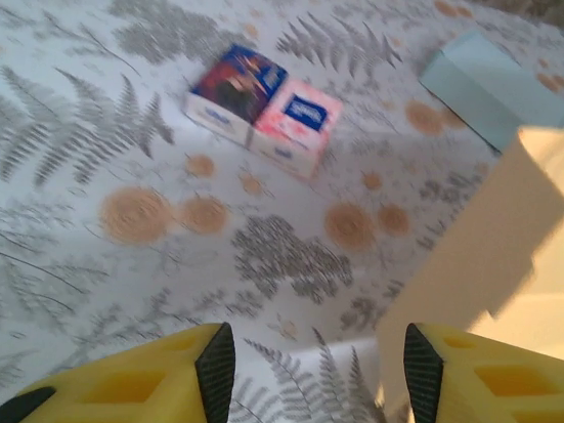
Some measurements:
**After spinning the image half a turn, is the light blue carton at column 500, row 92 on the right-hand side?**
No.

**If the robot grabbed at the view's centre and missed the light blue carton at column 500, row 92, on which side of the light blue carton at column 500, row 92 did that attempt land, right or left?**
Left.

